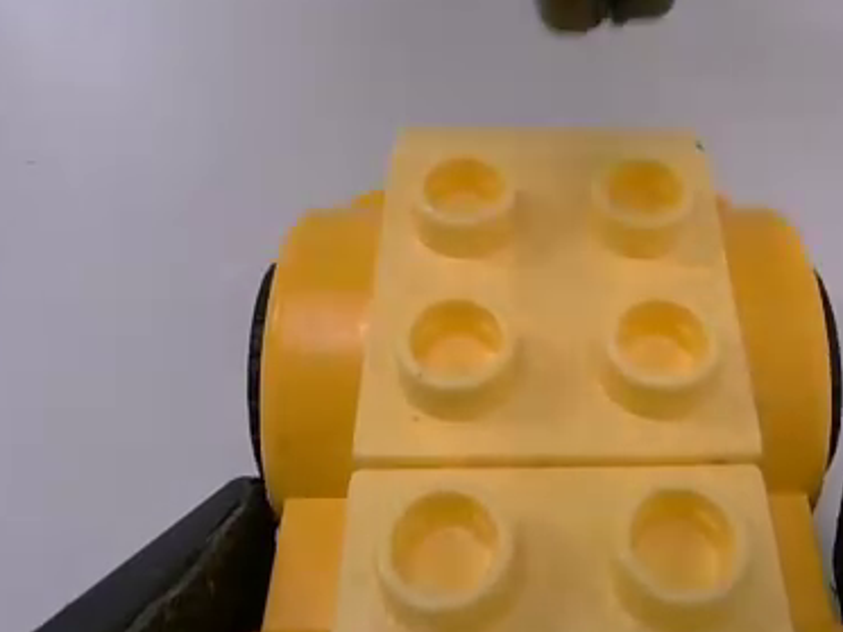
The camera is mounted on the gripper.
camera-to-block near <588, 599> distance: 6.3 cm
